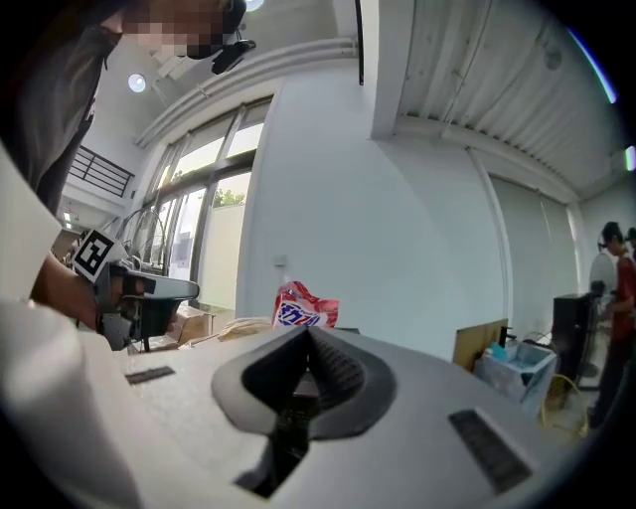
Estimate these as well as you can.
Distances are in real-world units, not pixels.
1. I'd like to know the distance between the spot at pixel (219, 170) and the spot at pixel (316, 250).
189.5 cm
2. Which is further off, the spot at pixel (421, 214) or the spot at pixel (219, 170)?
The spot at pixel (219, 170)
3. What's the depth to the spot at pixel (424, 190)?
97.9 cm
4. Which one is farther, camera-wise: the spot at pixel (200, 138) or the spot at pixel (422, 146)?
The spot at pixel (200, 138)
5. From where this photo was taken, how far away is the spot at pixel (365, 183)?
107.5 cm
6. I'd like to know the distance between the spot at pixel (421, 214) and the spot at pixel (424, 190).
22.2 cm
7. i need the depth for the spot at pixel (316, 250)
106.0 cm
